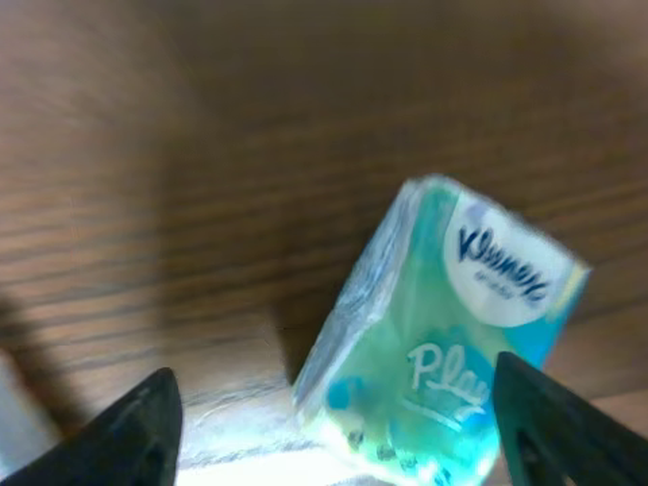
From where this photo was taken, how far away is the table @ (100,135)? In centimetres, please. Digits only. 12.6
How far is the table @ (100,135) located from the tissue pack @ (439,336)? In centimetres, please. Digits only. 10.9
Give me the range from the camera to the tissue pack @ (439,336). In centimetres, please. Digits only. 10.3
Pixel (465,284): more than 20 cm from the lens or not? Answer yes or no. No.
